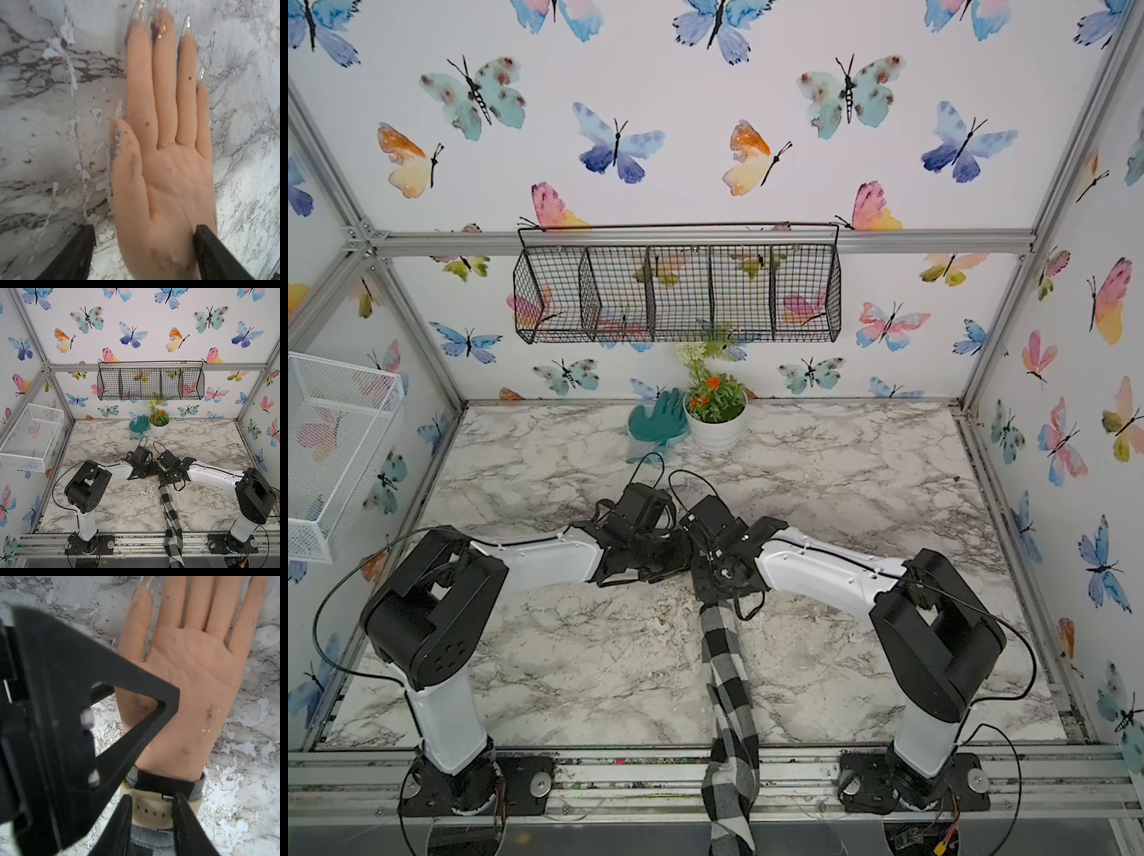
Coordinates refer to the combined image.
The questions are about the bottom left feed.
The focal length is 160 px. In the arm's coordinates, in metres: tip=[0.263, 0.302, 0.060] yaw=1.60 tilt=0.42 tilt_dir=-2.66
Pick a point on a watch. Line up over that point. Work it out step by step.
Watch: at (148, 819)
Going straight down, the gripper lands at: (159, 766)
Offset right in the picture ≈ 0.000 m
Offset up in the picture ≈ -0.009 m
Picture right, in the arm's axes = (cos(yaw), sin(yaw)) = (cos(1.60), sin(1.60)) = (-0.029, 1.000)
Picture up, in the arm's axes = (-sin(yaw), cos(yaw)) = (-1.000, -0.029)
Move = offset right × picture right + offset up × picture up = 0.000 × (-0.029, 1.000) + (-0.009) × (-1.000, -0.029) = (0.009, 0.000) m
New position = tip + move = (0.263, 0.302) + (0.009, 0.000) = (0.272, 0.302) m
Length of the move = √(0.009² + 0.000²) = 0.009 m
Lined up to begin with (within 0.02 m)? 0.009 < 0.02, so yes
